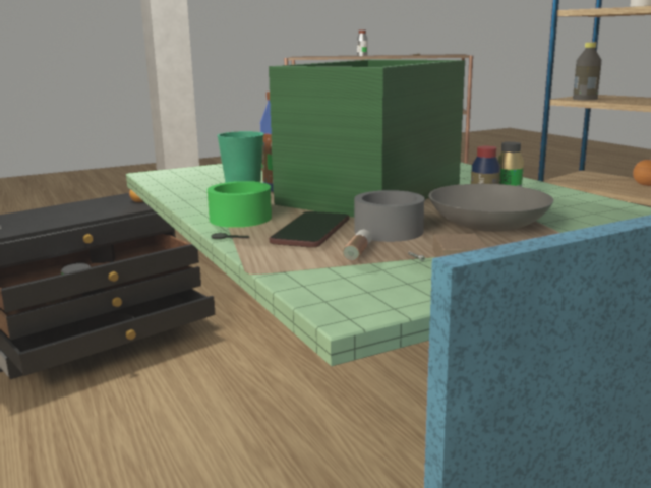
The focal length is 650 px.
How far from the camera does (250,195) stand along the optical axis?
3.080ft

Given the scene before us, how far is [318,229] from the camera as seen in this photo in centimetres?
90.2

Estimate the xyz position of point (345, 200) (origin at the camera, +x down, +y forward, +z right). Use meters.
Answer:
(-0.066, 0.991, 0.030)

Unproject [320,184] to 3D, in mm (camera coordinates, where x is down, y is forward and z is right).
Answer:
(-92, 1008, -7)

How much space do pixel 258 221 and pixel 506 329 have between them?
0.572m

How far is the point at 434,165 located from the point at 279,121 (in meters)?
0.274

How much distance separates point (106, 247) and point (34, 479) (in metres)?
0.832

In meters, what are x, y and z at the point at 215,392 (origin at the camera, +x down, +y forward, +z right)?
(0.419, 1.837, -0.310)

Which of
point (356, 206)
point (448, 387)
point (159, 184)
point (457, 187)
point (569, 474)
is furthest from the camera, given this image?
point (159, 184)

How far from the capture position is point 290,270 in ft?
2.514

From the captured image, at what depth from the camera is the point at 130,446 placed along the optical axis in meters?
1.599

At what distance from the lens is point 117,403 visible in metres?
1.793

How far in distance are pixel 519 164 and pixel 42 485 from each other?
48.51 inches

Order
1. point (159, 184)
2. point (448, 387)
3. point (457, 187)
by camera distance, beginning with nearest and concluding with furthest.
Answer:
point (448, 387)
point (457, 187)
point (159, 184)

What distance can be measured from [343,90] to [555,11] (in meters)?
1.197

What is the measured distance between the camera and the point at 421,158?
104.9 cm

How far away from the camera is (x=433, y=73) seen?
103.9cm

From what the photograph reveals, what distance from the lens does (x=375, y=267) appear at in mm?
774

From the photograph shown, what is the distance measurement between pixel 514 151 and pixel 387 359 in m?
1.096

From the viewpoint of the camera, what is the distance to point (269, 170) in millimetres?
1155

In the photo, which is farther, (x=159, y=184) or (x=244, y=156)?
(x=159, y=184)

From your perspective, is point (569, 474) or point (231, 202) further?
point (231, 202)
